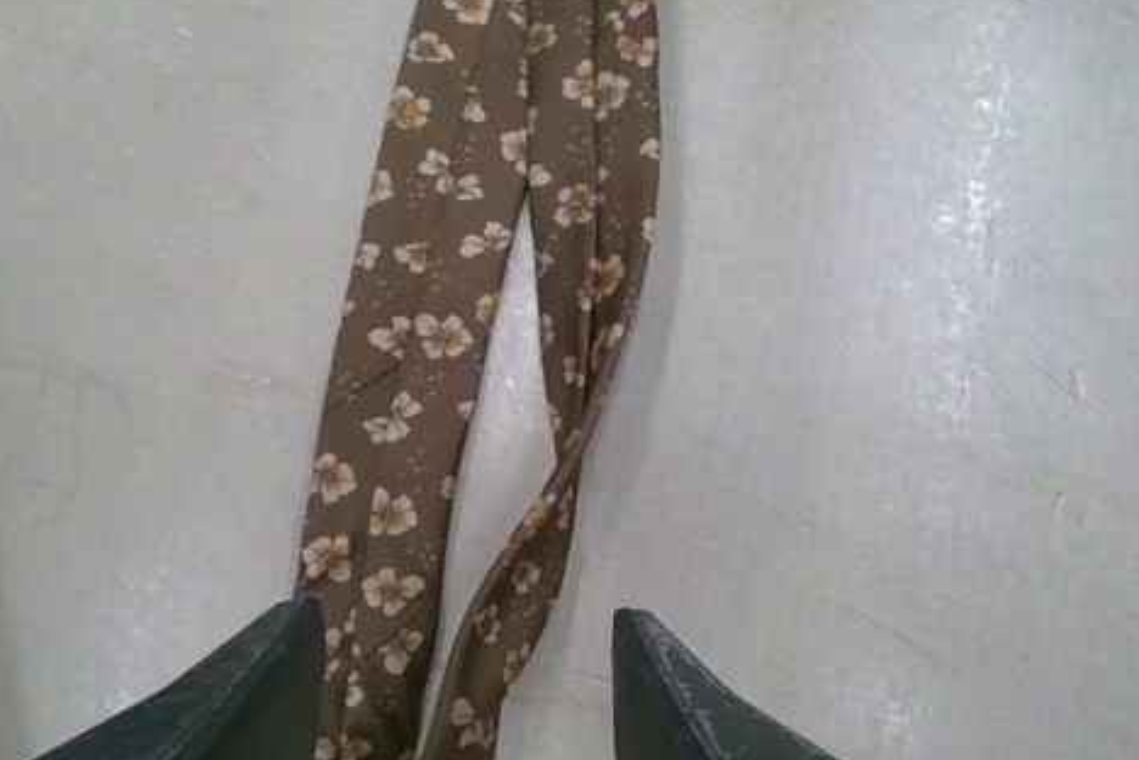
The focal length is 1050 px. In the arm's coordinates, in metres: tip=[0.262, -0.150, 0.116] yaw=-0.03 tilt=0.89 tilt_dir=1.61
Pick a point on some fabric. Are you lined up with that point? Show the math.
Fabric: at (522, 130)
Going straight down, the gripper lands at: (514, 589)
Error right in the picture ~ 0.000 m
Error up in the picture ~ 0.109 m
Picture right, in the arm's axes = (cos(yaw), sin(yaw)) = (cos(-0.03), sin(-0.03)) = (1.000, -0.030)
Picture up, in the arm's axes = (-sin(yaw), cos(yaw)) = (0.030, 1.000)
Move = error right * picture right + error up * picture up = 0.000 * (1.000, -0.030) + 0.109 * (0.030, 1.000) = (0.003, 0.109) m
New position = tip + move = (0.262, -0.150) + (0.003, 0.109) = (0.265, -0.041) m
Distance to move = sqrt(0.003**2 + 0.109**2) = 0.109 m
Lined up (within 0.02 m)? 0.109 >= 0.02, so no
